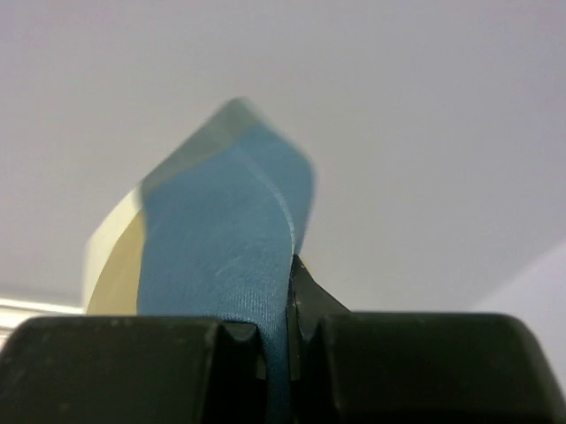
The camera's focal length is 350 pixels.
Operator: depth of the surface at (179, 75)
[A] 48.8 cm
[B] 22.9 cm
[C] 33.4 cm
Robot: B
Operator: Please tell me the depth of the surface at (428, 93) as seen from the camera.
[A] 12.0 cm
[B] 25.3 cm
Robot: B
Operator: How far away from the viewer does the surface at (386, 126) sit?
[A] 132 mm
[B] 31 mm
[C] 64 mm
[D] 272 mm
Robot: D
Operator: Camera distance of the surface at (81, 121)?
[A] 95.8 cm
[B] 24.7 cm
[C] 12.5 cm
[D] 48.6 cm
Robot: B
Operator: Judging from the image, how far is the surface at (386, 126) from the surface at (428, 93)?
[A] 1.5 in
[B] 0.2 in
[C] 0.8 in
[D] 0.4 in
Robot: A
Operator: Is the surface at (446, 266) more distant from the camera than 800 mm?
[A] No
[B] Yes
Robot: A
